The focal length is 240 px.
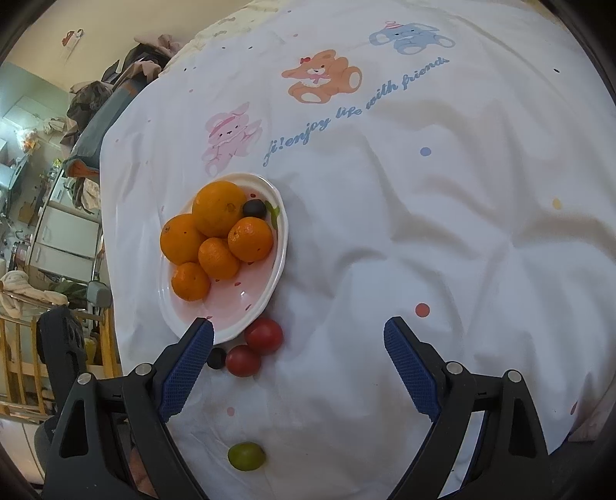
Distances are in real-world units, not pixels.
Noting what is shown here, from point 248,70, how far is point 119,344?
1.795ft

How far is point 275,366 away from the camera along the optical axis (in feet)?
0.626

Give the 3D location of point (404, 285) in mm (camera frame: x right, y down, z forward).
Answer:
(76, 21, 158)

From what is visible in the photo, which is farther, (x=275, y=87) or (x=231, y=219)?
(x=275, y=87)

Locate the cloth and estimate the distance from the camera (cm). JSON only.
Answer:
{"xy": [423, 230], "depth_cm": 16.0}

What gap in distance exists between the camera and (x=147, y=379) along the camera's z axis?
2.50 inches

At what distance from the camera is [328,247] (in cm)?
19.7

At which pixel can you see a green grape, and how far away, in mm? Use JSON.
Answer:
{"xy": [246, 455], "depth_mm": 148}

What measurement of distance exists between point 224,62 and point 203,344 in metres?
0.609

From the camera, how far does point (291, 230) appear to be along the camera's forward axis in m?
0.218

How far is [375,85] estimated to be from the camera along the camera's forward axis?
0.213 metres

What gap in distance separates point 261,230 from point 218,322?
0.345ft

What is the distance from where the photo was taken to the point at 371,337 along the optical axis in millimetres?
157

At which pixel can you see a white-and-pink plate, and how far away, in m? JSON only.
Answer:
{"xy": [278, 265], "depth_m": 0.195}

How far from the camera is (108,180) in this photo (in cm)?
39.4

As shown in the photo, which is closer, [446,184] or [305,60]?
[446,184]

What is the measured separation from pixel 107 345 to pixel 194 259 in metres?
1.422

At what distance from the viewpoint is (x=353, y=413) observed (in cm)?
13.7

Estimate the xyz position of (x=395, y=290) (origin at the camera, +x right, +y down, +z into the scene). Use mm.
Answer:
(69, 25, 161)

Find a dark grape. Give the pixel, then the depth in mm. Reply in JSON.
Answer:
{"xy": [253, 207], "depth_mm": 233}

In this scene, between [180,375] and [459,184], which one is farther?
[459,184]
